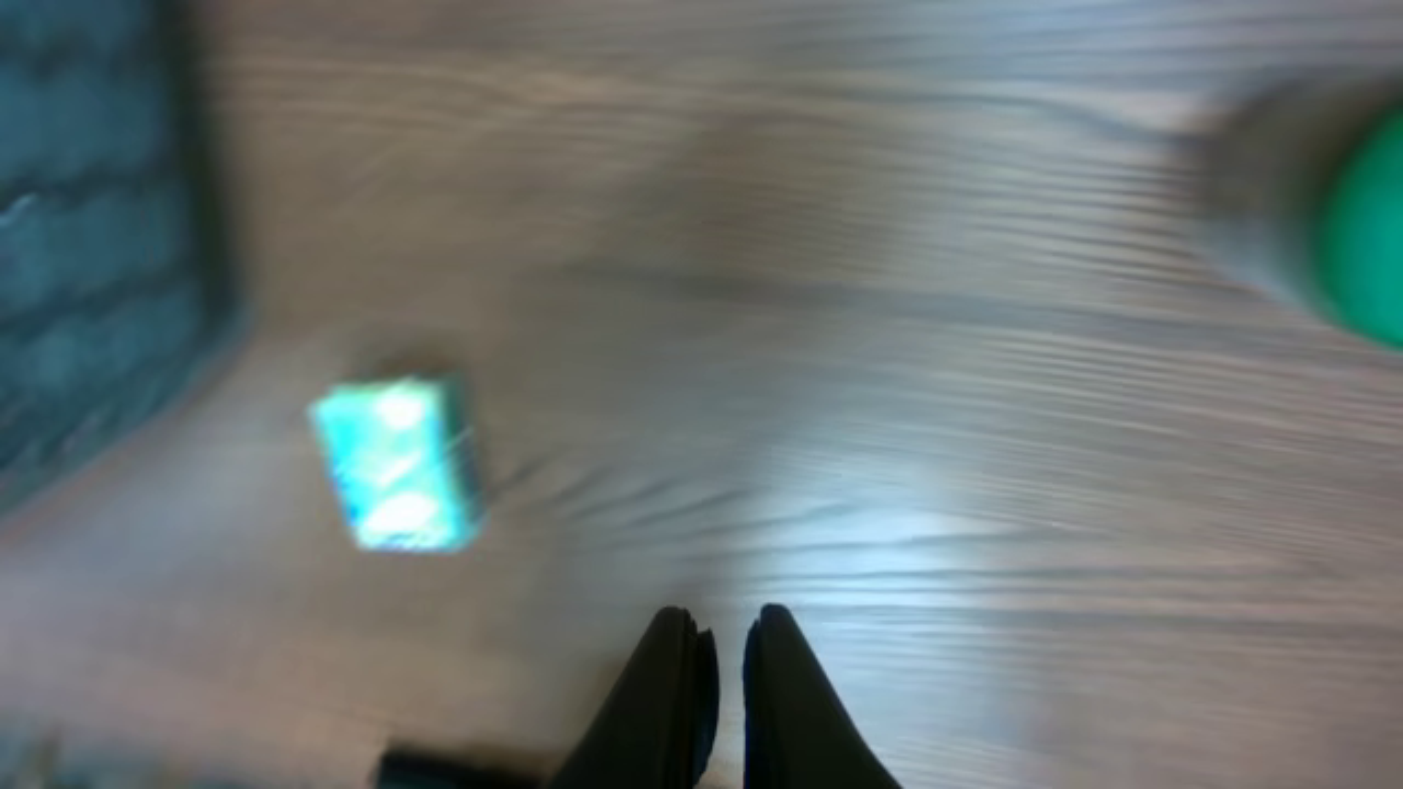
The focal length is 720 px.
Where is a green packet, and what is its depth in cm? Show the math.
Pixel: (391, 428)
Endpoints: (331, 477), (466, 459)
Span in pixels = √((466 - 331)² + (477 - 459)²) = 136 px
Physical span ≈ 6.0 cm
Depth = focal length × physical span / span in pixels = 720 × 6.0 / 136 = 31.8 cm
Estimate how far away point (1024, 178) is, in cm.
24.0
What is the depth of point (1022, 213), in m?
0.244
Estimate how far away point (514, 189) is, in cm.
27.4
